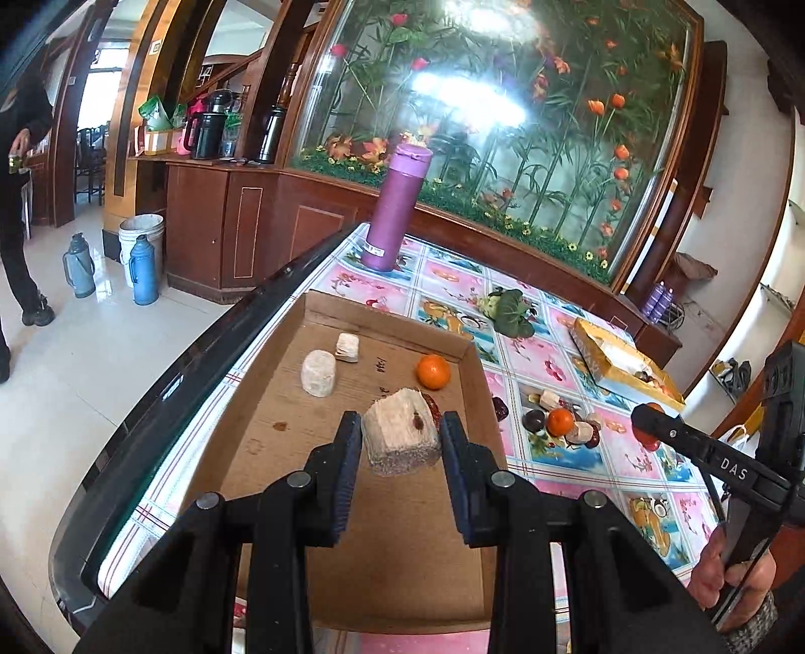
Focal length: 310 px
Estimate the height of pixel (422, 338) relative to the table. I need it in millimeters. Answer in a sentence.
It's 24 mm up.

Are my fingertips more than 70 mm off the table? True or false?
true

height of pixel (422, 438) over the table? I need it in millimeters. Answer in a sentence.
It's 129 mm up.

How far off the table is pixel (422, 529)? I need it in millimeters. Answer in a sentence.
Its height is 0 mm.

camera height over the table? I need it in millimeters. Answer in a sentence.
It's 213 mm up.

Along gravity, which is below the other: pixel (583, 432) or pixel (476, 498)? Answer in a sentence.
Pixel (583, 432) is lower.

